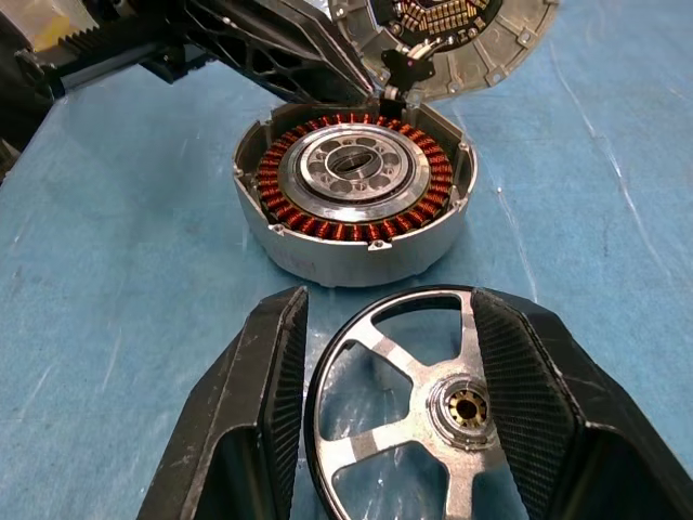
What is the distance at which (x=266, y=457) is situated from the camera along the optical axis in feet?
0.21

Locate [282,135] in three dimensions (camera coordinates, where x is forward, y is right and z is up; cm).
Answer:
(18.8, -2.6, 5.5)

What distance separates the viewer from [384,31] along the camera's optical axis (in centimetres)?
18.1

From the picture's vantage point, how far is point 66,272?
166 mm

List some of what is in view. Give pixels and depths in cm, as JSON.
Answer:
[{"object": "spoked rotor", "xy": [416, 412], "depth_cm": 11.0}]

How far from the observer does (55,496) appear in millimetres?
117

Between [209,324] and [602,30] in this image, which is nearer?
[209,324]

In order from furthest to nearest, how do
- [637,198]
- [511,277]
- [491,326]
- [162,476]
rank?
[637,198], [511,277], [491,326], [162,476]

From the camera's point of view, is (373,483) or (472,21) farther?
(472,21)

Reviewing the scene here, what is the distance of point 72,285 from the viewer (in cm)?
16.2

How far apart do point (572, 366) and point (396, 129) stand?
141 millimetres

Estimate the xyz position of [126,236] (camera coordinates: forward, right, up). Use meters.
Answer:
(0.176, -0.090, 0.010)

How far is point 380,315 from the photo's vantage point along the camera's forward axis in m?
0.14

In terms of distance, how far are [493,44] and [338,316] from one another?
0.412 ft

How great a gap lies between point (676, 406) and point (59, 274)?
0.23 m

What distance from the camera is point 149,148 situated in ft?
0.70

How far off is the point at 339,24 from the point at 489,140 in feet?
0.32

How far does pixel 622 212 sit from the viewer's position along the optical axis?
0.19 m
